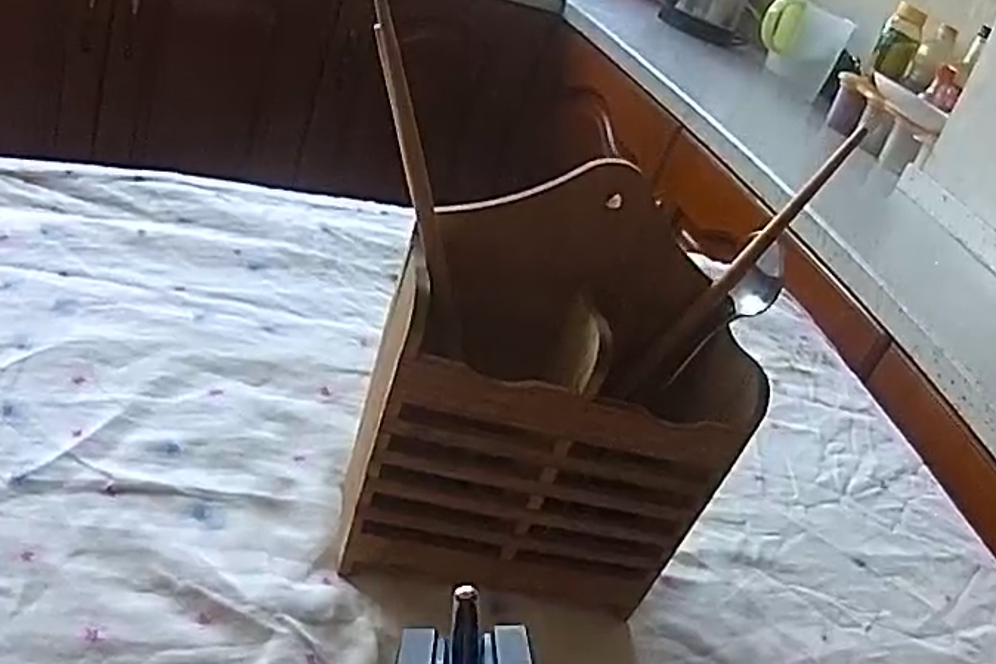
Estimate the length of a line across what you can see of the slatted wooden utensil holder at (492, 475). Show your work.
Real size ≈ 18.8 cm
Edges: (531, 594), (600, 161)
Size in the image = √((600 - 531)² + (594 - 161)²) = 438 px
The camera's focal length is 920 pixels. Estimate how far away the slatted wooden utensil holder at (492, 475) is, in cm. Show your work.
Depth = focal length · real size / size in the image = 920 · 18.8 / 438 = 39.5 cm
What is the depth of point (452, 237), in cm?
36.2
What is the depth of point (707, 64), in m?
1.333
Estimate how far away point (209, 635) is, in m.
0.342
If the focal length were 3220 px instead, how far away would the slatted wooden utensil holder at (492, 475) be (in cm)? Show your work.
Depth = focal length · real size / size in the image = 3220 · 18.8 / 438 = 138.2 cm
